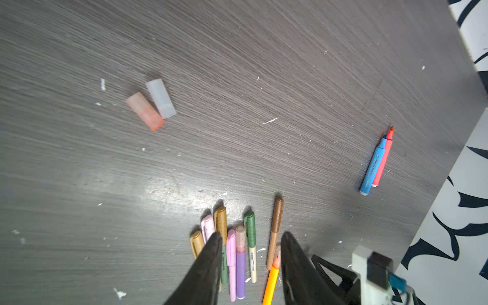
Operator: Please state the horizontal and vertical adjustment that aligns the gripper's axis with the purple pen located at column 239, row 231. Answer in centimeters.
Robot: left: 1.3 centimeters, down: 13.9 centimeters
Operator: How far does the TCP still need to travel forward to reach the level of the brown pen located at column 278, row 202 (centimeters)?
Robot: 14.4 centimeters
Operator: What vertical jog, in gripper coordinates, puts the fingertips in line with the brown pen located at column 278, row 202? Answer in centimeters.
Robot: down: 11.1 centimeters
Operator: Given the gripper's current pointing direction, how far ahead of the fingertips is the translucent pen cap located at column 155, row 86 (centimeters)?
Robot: 11.3 centimeters
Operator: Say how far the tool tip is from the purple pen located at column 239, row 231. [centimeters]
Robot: 18.2 centimeters
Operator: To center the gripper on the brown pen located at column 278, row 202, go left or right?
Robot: right
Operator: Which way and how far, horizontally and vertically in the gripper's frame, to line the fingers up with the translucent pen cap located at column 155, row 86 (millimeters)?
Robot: left: 92 millimeters, up: 62 millimeters
